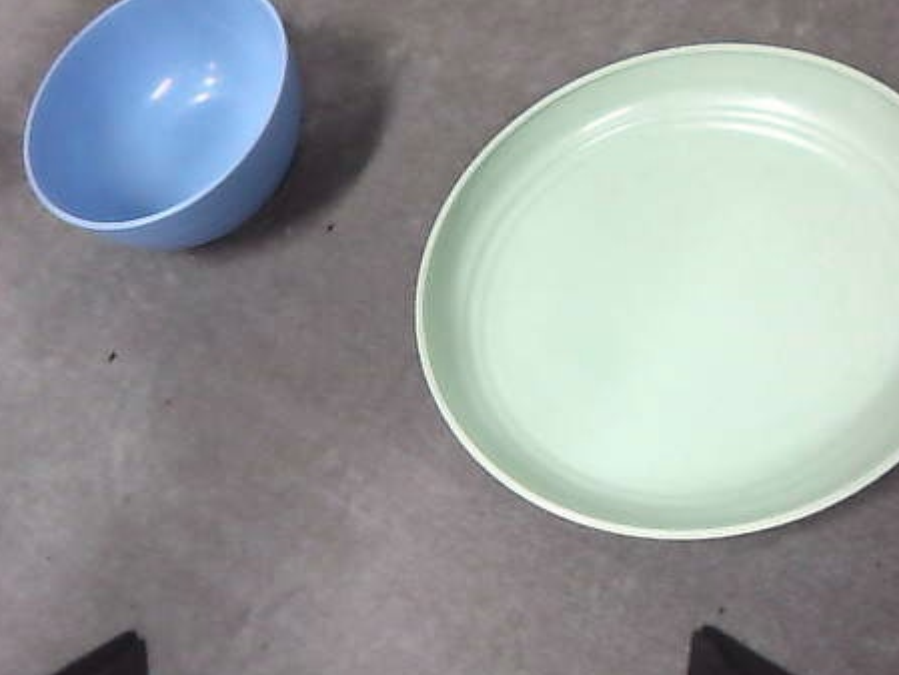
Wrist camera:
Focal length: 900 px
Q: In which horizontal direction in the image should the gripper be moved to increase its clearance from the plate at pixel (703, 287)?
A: left
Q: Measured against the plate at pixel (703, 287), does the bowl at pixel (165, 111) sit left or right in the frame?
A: left
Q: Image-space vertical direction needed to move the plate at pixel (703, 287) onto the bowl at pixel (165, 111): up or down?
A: up
